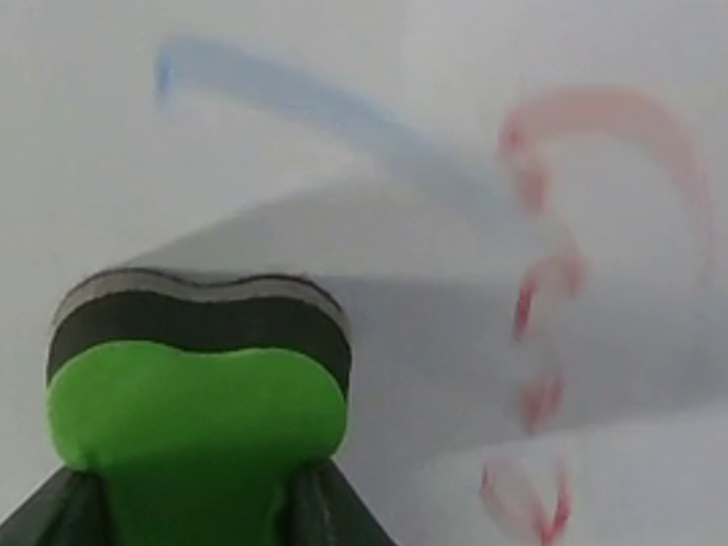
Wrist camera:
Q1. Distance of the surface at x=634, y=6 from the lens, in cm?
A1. 12.5 cm

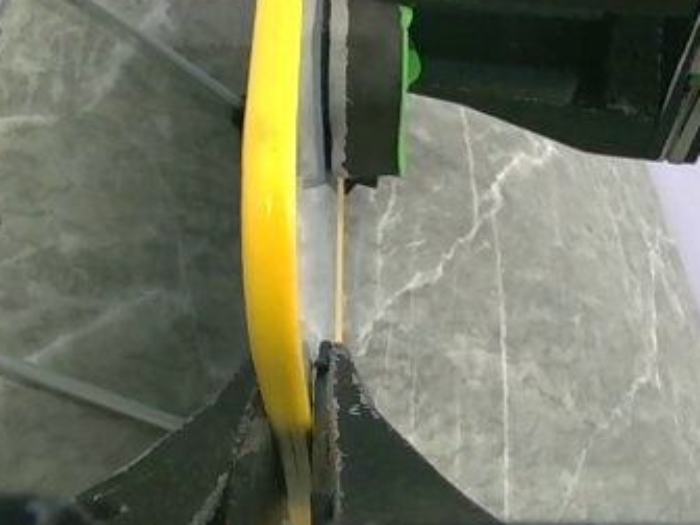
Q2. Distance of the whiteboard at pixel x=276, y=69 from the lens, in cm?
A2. 9.7 cm

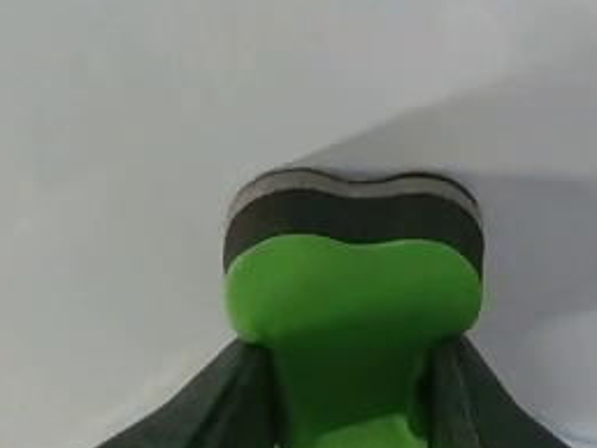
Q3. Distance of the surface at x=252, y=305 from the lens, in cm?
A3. 12.9 cm

